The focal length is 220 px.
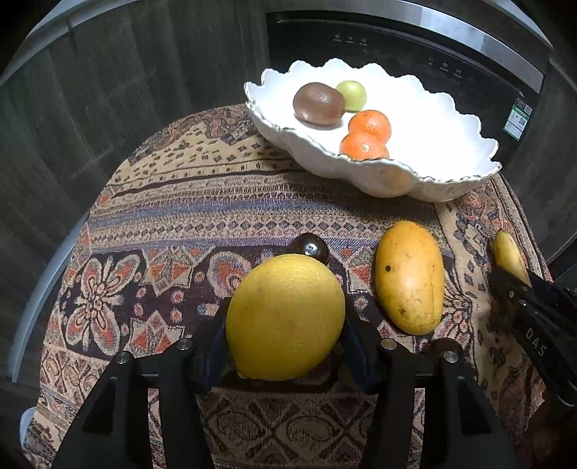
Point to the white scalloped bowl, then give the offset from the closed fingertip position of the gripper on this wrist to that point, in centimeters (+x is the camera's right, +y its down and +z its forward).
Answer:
(451,180), offset (10.8, -7.7, -2.0)

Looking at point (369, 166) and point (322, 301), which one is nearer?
point (322, 301)

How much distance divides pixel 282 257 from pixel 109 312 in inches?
6.08

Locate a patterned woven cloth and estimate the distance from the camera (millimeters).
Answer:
(162, 224), 179 millimeters

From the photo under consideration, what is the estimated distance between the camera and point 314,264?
95mm

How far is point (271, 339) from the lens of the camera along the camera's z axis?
7.8 centimetres

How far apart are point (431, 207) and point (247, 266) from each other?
0.173 metres

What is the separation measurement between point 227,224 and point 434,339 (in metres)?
0.178

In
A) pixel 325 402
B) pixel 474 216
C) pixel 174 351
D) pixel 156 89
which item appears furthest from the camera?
pixel 156 89

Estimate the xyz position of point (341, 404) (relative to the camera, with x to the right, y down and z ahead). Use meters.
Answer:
(0.032, 0.092, 0.102)

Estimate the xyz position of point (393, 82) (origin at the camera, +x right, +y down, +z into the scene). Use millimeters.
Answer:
(164, -249, 240)

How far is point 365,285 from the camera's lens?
0.144m

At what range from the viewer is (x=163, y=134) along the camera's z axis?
10.96 inches

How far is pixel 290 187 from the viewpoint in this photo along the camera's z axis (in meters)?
0.194

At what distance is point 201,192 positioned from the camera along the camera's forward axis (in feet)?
0.648

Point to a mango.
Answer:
(409,278)

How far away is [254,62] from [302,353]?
60.7 centimetres

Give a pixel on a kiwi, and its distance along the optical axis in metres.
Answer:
(319,104), 0.210 metres

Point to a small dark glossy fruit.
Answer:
(310,249)

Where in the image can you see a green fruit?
[352,95]

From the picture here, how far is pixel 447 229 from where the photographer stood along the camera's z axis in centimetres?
16.2

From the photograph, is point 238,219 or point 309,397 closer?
point 309,397

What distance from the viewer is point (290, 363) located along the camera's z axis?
79mm
